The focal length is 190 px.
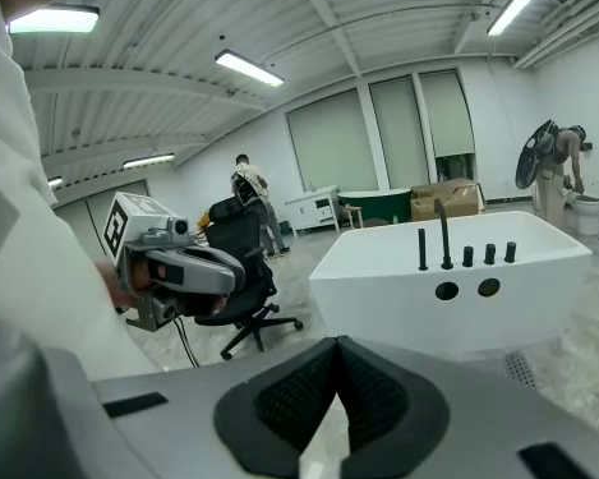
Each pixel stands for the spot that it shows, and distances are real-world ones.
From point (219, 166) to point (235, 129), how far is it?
40.71 inches

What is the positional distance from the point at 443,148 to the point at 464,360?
340.7cm

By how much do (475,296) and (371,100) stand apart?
3.592m

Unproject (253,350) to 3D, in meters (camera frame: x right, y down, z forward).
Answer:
(-0.377, 0.843, 1.380)

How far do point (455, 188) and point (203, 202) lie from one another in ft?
19.118

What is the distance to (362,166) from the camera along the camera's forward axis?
342.6 centimetres

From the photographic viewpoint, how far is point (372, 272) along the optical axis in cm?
86.2

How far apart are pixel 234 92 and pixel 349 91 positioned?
6.576ft

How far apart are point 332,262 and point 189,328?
1.826 meters

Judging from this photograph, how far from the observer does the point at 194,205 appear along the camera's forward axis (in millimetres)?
5616

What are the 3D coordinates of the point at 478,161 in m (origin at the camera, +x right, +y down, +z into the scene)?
(2.958, -1.383, 2.311)

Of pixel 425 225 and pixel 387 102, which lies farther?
pixel 387 102

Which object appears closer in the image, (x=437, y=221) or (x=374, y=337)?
(x=374, y=337)

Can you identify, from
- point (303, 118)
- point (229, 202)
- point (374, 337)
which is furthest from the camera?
point (303, 118)

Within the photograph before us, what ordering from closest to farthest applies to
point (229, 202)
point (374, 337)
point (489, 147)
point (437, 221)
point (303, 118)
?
1. point (374, 337)
2. point (437, 221)
3. point (229, 202)
4. point (489, 147)
5. point (303, 118)

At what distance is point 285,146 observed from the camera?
3873 millimetres

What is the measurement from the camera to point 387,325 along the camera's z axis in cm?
90.4

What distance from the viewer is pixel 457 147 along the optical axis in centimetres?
249.8

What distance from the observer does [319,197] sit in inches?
136.51

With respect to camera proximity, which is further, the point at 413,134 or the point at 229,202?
the point at 413,134

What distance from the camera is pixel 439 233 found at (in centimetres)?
99.0

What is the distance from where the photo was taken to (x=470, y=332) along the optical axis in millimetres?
685

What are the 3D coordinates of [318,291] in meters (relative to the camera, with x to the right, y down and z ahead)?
(0.099, 0.284, 1.026)
